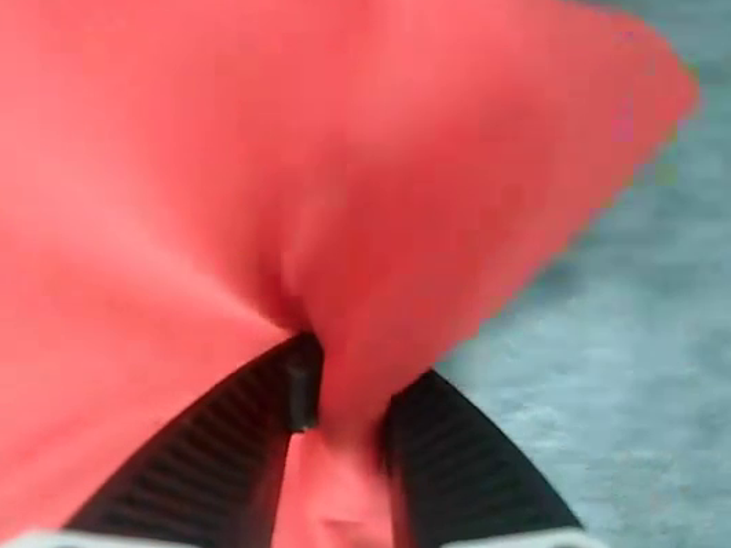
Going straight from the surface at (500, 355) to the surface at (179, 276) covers 6.9 cm.
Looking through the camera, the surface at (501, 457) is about 9.6 cm away.
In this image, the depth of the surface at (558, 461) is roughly 14.8 cm.
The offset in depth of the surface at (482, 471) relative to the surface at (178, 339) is -4.5 cm.
